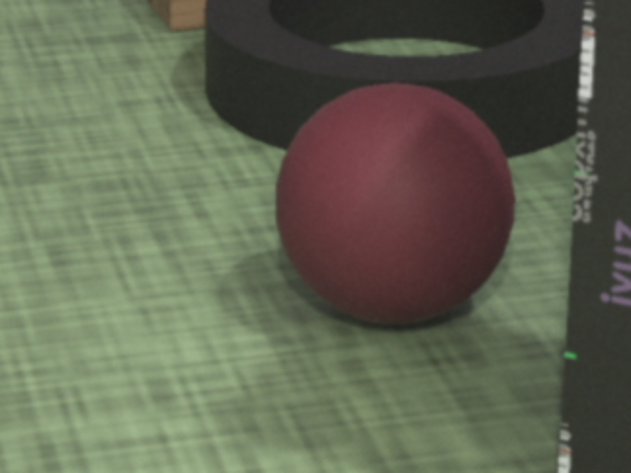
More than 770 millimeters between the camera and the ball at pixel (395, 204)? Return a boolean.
False

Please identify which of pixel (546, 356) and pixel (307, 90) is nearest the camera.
Pixel (546, 356)

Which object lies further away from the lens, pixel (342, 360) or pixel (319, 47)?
Pixel (319, 47)

